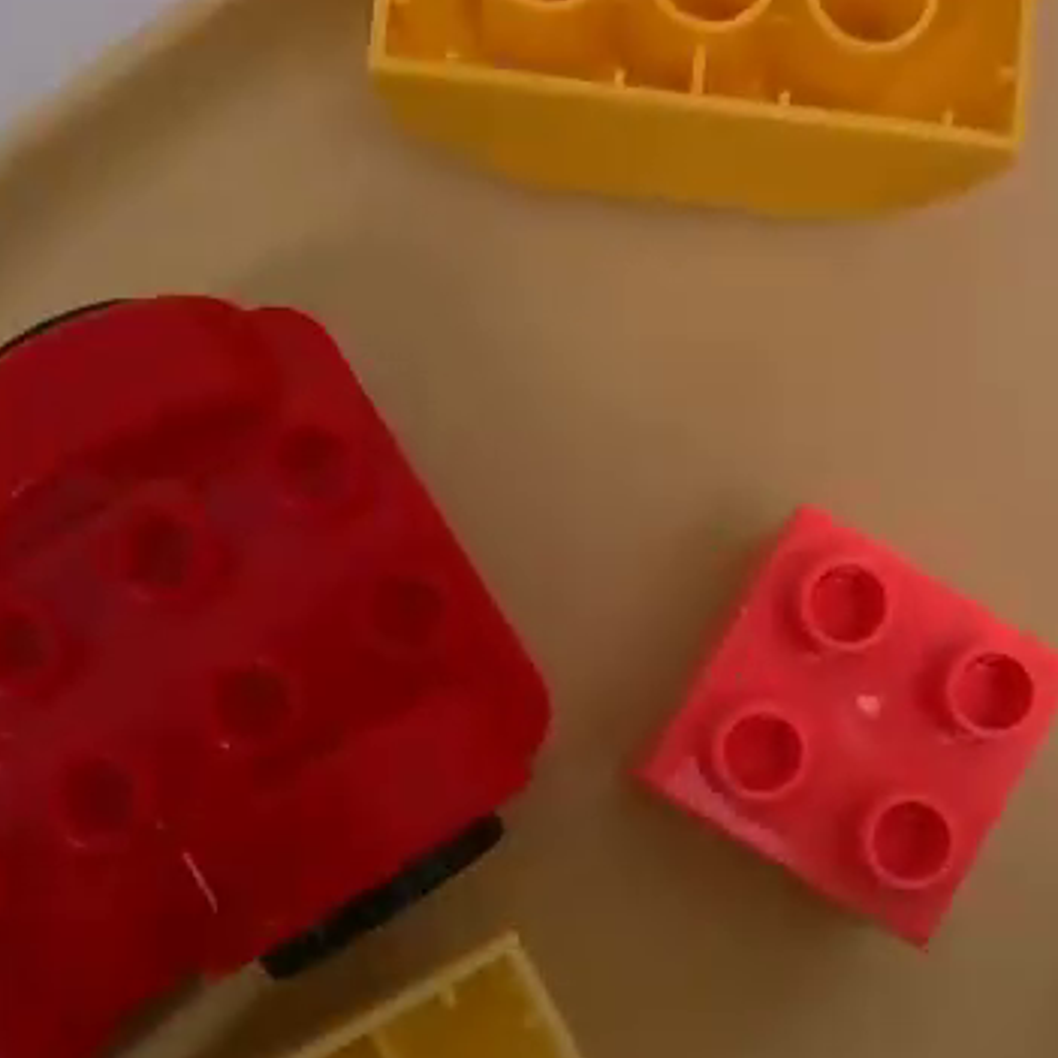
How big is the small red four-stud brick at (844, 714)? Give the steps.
Real size ≈ 3.3 cm
Endpoints: (719, 641), (1004, 809)
Apparent size = √((1004 - 719)² + (809 - 641)²) = 331 px
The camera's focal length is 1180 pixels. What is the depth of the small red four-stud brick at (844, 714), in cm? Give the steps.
Distance = focal length × real size / apparent size = 1180 × 3.3 / 331 = 11.8 cm
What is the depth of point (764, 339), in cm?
13.9
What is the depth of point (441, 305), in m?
0.138
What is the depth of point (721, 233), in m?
0.140
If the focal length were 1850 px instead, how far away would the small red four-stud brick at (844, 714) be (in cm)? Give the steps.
Distance = focal length × real size / apparent size = 1850 × 3.3 / 331 = 18.4 cm
